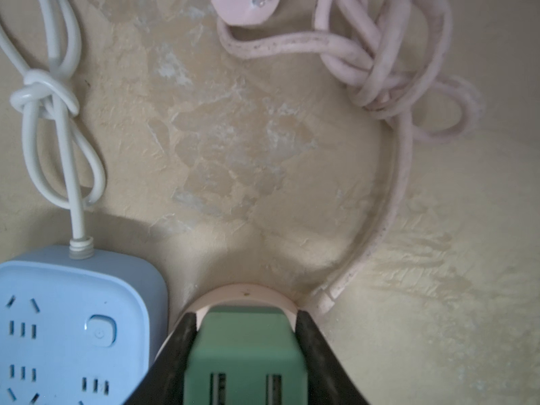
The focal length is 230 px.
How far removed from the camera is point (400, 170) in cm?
14.2

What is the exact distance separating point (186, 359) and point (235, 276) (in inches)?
2.82

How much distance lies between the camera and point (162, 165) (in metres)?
0.133

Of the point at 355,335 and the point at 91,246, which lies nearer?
the point at 91,246

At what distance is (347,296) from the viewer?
0.494ft

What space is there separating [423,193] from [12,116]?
0.828 feet

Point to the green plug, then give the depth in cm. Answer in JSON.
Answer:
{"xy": [244, 350], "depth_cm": 7.2}

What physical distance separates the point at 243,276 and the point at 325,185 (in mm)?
73

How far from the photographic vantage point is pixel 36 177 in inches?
4.51

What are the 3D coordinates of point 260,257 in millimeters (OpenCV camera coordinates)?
(-7, 32, 144)

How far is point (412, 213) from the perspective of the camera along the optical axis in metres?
0.146

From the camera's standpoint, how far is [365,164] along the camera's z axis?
0.461 feet

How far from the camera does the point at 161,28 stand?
123 mm

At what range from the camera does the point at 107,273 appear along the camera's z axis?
0.112 metres

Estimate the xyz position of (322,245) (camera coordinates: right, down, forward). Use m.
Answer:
(0.031, 0.025, 0.145)

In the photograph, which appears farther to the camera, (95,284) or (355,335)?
(355,335)

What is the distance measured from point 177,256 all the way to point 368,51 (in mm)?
147
